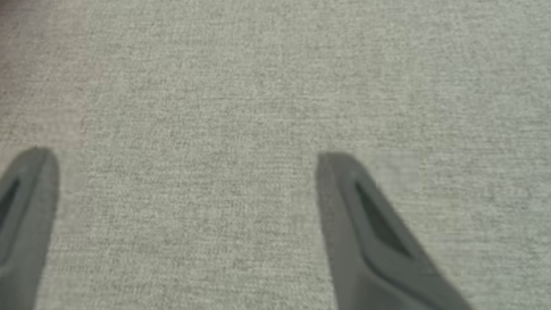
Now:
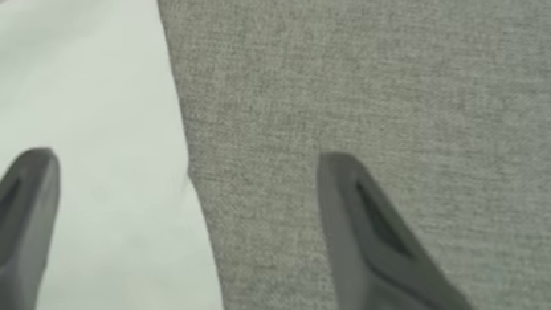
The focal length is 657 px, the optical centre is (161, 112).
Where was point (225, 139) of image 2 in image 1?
[297, 247]
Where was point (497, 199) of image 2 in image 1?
[531, 275]
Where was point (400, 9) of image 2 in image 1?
[429, 121]
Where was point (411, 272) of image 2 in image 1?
on the gripper
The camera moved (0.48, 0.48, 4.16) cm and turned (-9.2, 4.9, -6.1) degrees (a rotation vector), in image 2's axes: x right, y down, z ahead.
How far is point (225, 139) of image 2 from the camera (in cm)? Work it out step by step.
Match in image 1: (297, 247)
Lens distortion: small
With the camera's turn undone = (297, 247) rotated by (9.2, -4.9, 6.1) degrees = (228, 149)
Parallax in y = 149 - 139 = 10 px
Pixels from centre = 149 - 112 = 37 px
Depth = (focal length × move down - pixels from centre × move ahead) / parallax = (657 × 0.48 - 37 × 4.16) / 10 = (315.36 - 153.92) / 10 = 161.44 / 10 = 16.1 cm
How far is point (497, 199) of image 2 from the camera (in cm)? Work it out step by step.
Match in image 1: (531, 275)
Lens distortion: small
With the camera's turn undone = (531, 275) rotated by (9.2, -4.9, 6.1) degrees = (438, 195)
Parallax in x = 438 - 497 = -59 px
Pixels from centre = 438 - 161 = 277 px
Depth = (focal length × move right - pixels from centre × move ahead) / parallax = (657 × 0.48 - 277 × 4.16) / (-59) = (315.36 - 1152.32) / (-59) = -836.96 / (-59) = 14.2 cm
